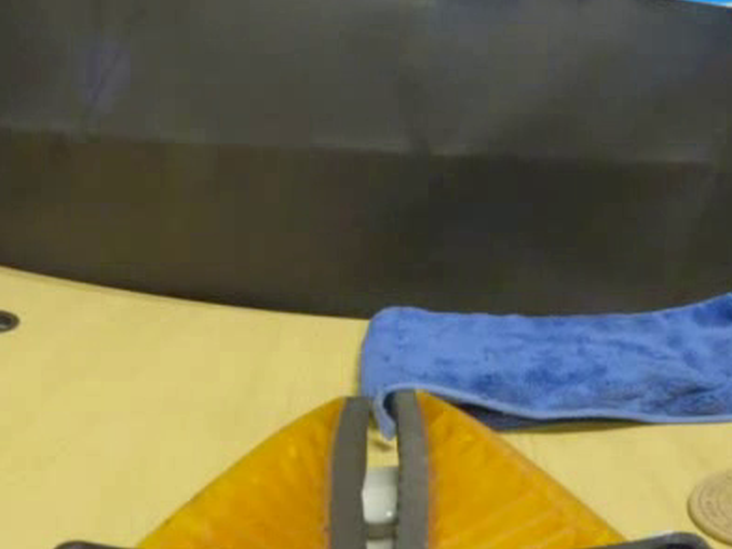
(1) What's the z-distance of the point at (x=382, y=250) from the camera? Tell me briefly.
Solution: Close to 23.8 inches.
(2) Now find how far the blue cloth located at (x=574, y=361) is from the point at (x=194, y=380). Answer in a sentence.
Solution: It comes to 11.6 inches.
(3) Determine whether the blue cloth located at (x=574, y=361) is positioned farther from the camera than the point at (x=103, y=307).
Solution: no
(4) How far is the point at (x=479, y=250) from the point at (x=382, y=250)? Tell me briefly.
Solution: Approximately 3.8 inches.
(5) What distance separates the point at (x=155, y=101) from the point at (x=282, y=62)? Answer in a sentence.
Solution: It comes to 5.4 inches.
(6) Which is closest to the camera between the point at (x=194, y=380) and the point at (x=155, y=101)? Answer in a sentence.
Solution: The point at (x=194, y=380) is closer.
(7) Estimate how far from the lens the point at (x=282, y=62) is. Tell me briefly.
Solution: Roughly 21.1 inches from the viewpoint.
